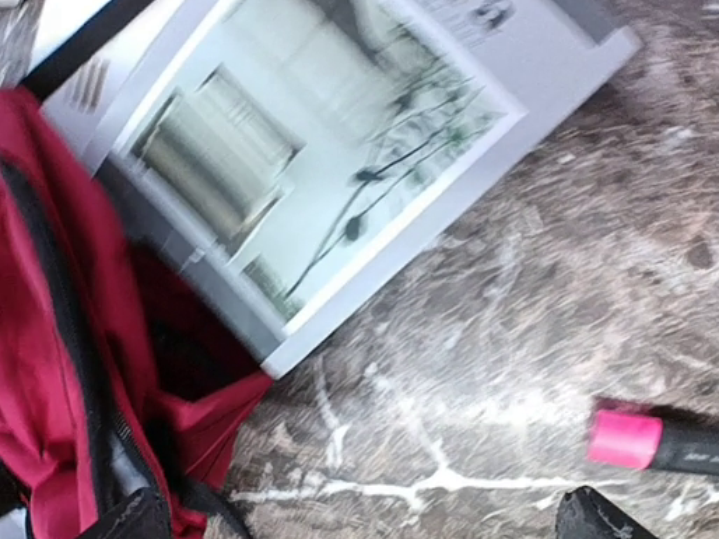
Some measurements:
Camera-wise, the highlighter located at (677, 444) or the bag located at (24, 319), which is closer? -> The highlighter is the nearer one.
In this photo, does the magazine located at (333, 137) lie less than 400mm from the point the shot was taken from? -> yep
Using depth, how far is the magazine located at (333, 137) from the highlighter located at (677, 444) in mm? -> About 215mm apart.
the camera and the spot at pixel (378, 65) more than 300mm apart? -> nope
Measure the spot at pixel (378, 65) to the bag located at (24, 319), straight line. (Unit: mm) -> Roughly 299mm.
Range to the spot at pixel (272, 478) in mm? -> The depth is 292mm.
